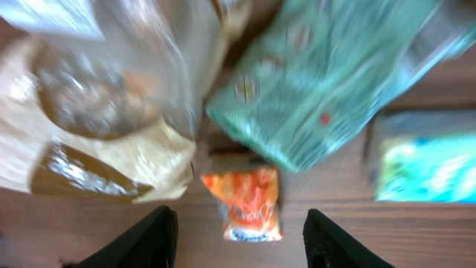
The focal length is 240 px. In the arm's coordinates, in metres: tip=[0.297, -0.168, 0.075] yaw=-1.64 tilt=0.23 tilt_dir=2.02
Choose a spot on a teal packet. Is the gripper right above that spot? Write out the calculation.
Teal packet: pixel (422, 156)
Going straight down, the gripper lands at: (255, 147)
Offset right in the image: about 0.087 m
Offset up in the image: about 0.002 m
Image right, in the arm's axes = (cos(yaw), sin(yaw)) = (cos(-1.64), sin(-1.64)) = (-0.069, -0.998)
Image up, in the arm's axes = (-sin(yaw), cos(yaw)) = (0.998, -0.069)
Move = offset right * image right + offset up * image up = 0.087 * (-0.069, -0.998) + 0.002 * (0.998, -0.069) = (-0.004, -0.087) m
Goal = tip + move = (0.297, -0.168) + (-0.004, -0.087) = (0.293, -0.255) m
Length of the move = sqrt((-0.004)^2 + (-0.087)^2) = 0.087 m
Lined up (within 0.02 m)? 0.087 >= 0.02, so no
